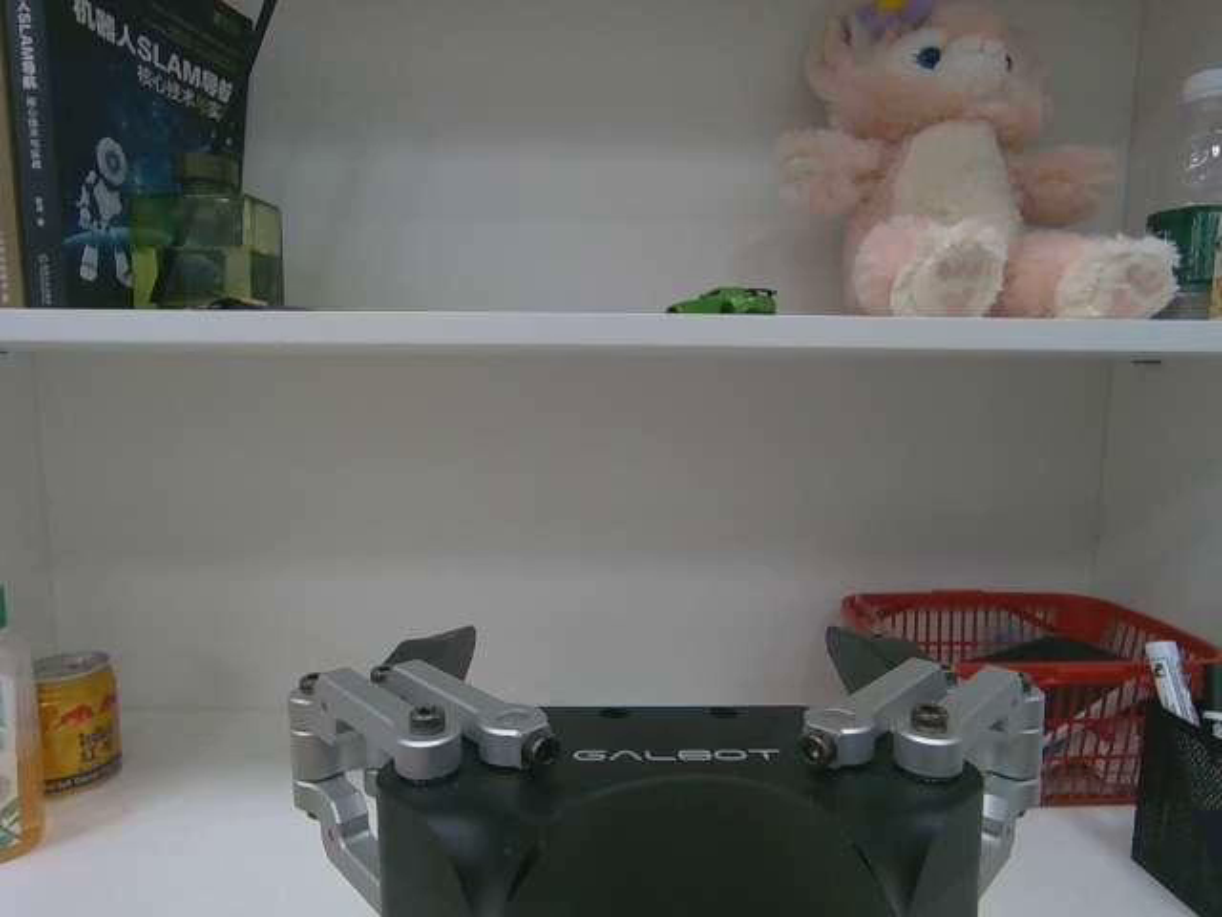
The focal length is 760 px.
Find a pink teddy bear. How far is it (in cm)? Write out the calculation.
Pixel: (936, 100)
Endpoints: (781, 155), (1111, 161)
Size in the image = √((1111 − 781)² + (161 − 155)²) = 330 px
Physical size ≈ 24.6 cm
Distance = focal length × physical size ÷ size in the image = 760 × 24.6 ÷ 330 = 56.7 cm
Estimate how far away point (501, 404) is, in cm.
67.0
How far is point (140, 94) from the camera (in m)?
0.53
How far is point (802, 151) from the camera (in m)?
0.55
